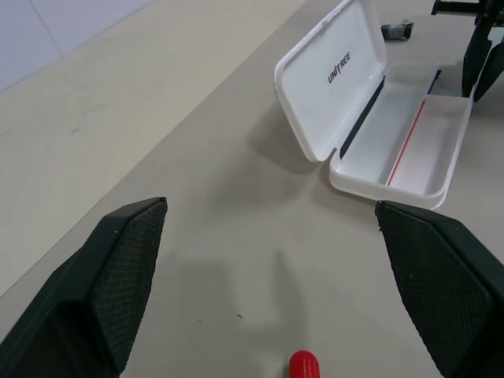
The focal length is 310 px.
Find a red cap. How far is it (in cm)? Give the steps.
Pixel: (303, 364)
Edge pixels: (289, 364), (318, 364)
Span in pixels = 318 - 289 = 29 px
Physical span ≈ 1.5 cm
Depth = focal length · physical span / span in pixels = 310 · 1.5 / 29 = 16.0 cm
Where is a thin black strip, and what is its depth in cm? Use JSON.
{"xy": [368, 108], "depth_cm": 30.2}
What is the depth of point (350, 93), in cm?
28.9
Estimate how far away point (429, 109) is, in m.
0.298
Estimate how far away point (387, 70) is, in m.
0.331
